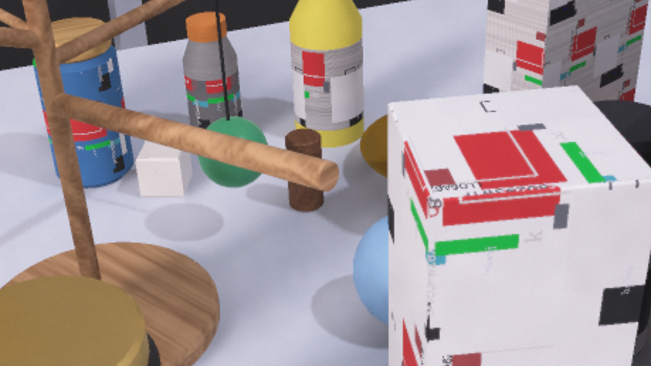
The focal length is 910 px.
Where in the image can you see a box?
(511, 307)

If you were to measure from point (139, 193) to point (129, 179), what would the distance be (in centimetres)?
2.4

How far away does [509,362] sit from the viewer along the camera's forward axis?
0.316 meters

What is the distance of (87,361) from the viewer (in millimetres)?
295

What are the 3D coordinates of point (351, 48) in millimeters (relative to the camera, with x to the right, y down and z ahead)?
(19, -100, 678)

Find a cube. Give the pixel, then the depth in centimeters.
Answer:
(163, 170), 64.4 centimeters

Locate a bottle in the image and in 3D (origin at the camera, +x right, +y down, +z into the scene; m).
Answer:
(209,71), at (-0.088, -0.084, 0.680)

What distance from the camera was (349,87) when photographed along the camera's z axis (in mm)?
692

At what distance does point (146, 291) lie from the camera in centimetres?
53.7

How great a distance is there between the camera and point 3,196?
666 millimetres

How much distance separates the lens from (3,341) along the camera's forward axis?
0.305m

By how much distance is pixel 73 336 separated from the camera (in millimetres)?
306

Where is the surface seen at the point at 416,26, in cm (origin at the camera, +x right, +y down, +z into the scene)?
(9.2, -16.0, 92.9)

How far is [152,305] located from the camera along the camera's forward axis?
52.5cm
